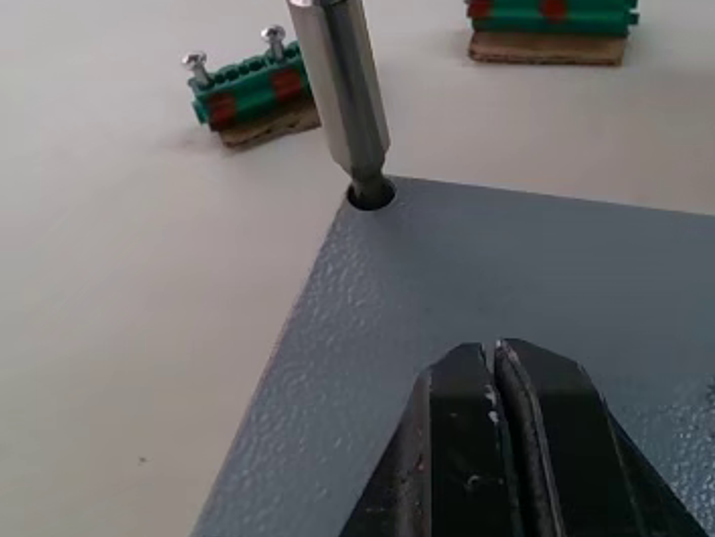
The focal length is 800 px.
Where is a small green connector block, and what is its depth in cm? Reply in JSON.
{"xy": [505, 3], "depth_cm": 23.2}
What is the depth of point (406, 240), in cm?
12.8
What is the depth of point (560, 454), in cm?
7.4
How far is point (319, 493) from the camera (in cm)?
10.0
